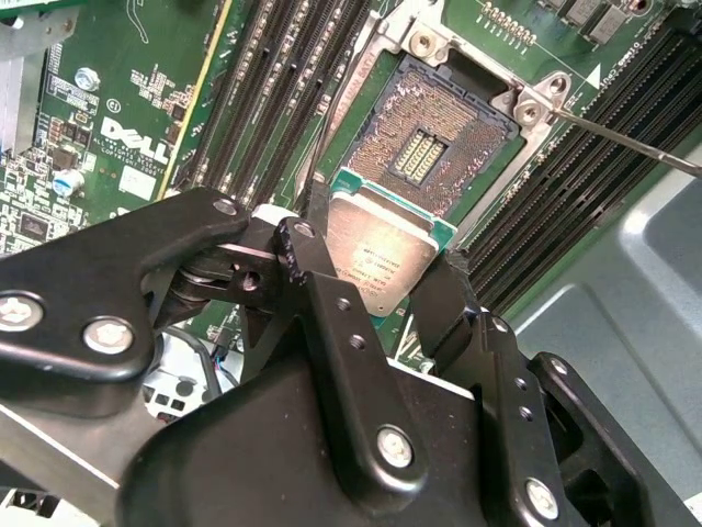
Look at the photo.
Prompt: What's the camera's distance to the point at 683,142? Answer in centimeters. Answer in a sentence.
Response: From the viewpoint of this photo, the point at 683,142 is 16.6 cm away.

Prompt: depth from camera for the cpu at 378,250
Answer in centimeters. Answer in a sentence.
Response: In camera coordinates, the cpu at 378,250 has a depth of 14.5 cm.

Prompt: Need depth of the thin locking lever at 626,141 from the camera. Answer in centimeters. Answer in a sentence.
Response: Relative to the camera, the thin locking lever at 626,141 sits at a depth of 12.2 cm.

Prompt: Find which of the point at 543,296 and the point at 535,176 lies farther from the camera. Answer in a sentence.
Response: Of the point at 543,296 and the point at 535,176, the one with the larger depth is the point at 543,296.

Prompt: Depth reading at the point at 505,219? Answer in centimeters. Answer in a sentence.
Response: Along the camera's viewing axis, the point at 505,219 is 18.5 cm out.

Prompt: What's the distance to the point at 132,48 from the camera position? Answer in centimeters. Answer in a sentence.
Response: The range from the camera to the point at 132,48 is 15.0 cm.

